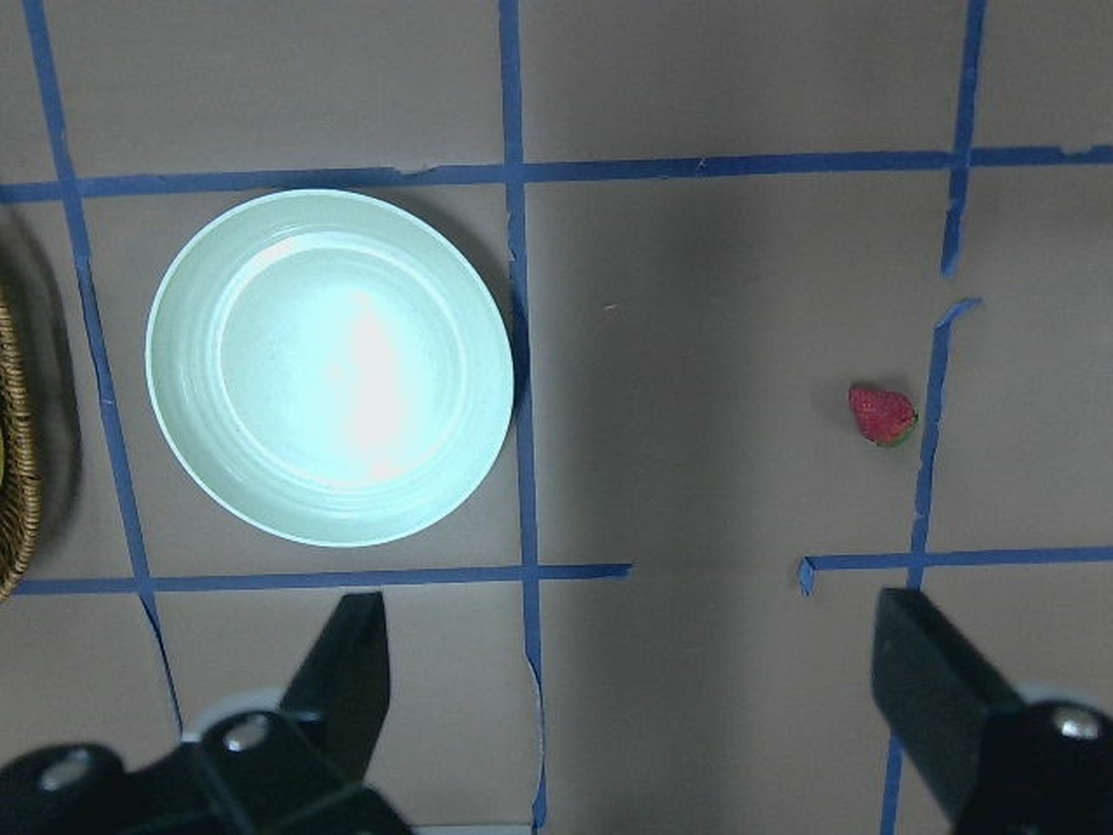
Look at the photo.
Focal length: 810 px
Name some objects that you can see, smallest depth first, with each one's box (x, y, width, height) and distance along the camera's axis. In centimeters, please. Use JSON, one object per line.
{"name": "brown wicker basket", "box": [0, 284, 42, 316], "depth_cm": 44.6}
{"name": "red strawberry", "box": [849, 384, 69, 63], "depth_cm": 45.2}
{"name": "light green plate", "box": [146, 190, 367, 356], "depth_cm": 46.0}

